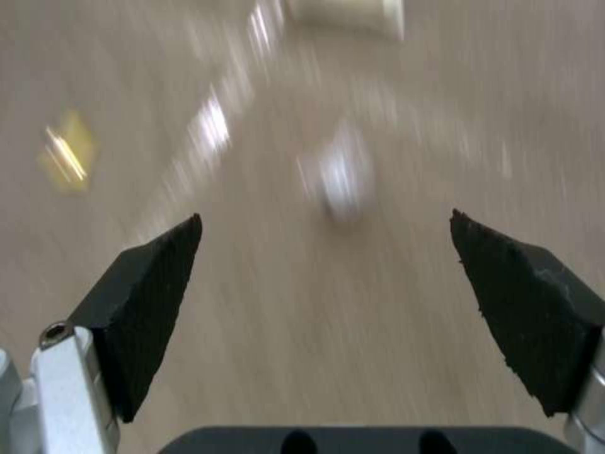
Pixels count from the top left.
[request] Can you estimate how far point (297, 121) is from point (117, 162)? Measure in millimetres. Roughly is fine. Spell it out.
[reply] three hundred thirteen millimetres
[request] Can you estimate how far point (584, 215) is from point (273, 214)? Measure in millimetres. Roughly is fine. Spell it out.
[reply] four hundred eleven millimetres
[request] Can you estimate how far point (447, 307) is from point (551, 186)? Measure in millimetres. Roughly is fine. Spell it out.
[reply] one hundred ninety-nine millimetres
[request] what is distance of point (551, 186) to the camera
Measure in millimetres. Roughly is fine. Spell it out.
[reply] four hundred sixteen millimetres
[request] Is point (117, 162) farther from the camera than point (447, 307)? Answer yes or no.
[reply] yes
